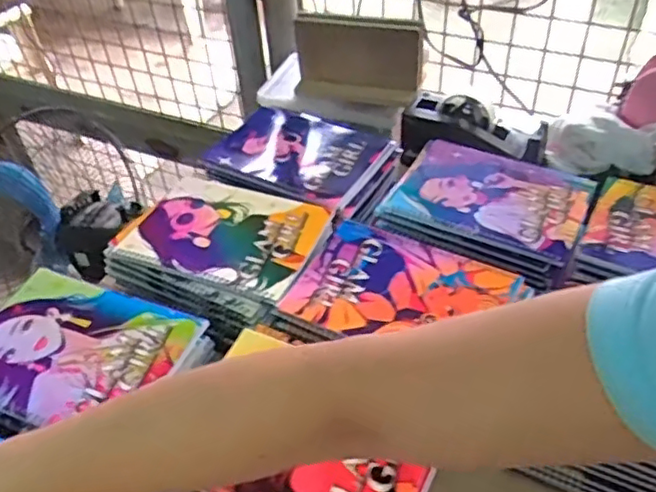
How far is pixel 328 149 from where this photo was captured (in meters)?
0.81

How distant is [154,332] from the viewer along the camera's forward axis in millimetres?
596

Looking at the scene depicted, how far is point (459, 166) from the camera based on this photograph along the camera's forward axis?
79.8cm

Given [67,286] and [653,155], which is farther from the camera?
[653,155]

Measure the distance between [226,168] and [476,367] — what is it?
1.912 ft

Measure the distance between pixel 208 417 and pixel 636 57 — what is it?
3.316 feet

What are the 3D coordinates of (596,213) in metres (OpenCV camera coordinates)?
(0.308, -0.037, 0.723)

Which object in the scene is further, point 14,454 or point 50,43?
point 50,43

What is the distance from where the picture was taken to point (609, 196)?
0.75 metres

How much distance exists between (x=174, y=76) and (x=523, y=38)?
75.2cm

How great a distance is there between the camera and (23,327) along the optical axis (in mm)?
613

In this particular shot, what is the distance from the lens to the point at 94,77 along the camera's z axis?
1550 millimetres

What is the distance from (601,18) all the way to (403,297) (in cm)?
70.7

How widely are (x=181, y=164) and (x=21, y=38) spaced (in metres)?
0.53

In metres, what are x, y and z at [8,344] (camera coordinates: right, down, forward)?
(-0.304, 0.094, 0.601)

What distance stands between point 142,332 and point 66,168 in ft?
4.86

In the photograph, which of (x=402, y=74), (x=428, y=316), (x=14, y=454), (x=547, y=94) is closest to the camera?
(x=14, y=454)

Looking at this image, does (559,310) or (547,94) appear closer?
(559,310)

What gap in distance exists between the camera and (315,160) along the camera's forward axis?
80.0 centimetres

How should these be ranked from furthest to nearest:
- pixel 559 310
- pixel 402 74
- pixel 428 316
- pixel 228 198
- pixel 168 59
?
1. pixel 168 59
2. pixel 402 74
3. pixel 228 198
4. pixel 428 316
5. pixel 559 310

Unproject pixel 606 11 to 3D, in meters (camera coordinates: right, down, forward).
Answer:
(0.455, -0.383, 1.030)

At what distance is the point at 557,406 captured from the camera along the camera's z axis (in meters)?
0.26

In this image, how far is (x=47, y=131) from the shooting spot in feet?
6.04
